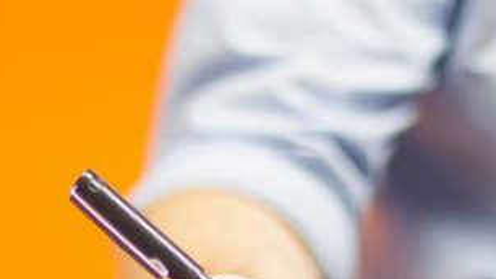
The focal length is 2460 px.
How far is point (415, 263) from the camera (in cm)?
115.5
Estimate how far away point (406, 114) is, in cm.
116.0
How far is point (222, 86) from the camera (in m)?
1.141
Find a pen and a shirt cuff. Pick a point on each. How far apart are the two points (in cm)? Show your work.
Pen: at (188, 278), depth ≈ 78.6 cm
Shirt cuff: at (268, 192), depth ≈ 105.2 cm
Difference in the image plane ≈ 5.3 cm
Depth difference = 105.2 − 78.6 = 26.6 cm
Total distance = √(difference in the image plane² + depth difference²) = √(5.3² + 26.6²) = 27.1 cm
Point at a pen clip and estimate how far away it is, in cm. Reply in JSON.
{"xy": [120, 237], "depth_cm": 80.2}
